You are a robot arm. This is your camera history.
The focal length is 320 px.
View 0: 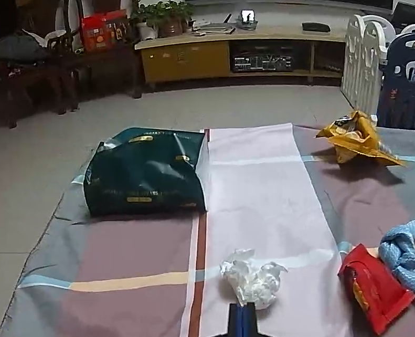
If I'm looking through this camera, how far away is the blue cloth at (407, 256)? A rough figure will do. about 26 cm
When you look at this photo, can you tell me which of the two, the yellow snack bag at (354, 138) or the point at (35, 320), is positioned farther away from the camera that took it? the yellow snack bag at (354, 138)
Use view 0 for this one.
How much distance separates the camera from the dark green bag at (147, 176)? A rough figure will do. about 38 cm
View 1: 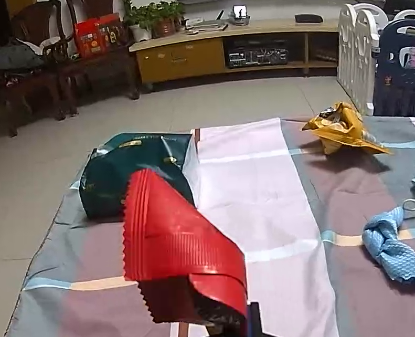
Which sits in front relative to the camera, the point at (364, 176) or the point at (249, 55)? the point at (364, 176)
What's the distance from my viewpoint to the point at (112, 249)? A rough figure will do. about 37 cm
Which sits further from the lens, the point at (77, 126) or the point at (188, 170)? the point at (77, 126)
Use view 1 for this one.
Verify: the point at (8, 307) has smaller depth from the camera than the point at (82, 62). yep
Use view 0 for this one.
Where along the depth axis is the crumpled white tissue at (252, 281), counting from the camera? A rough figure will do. about 26 cm
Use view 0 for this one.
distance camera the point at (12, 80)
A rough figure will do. about 225 cm
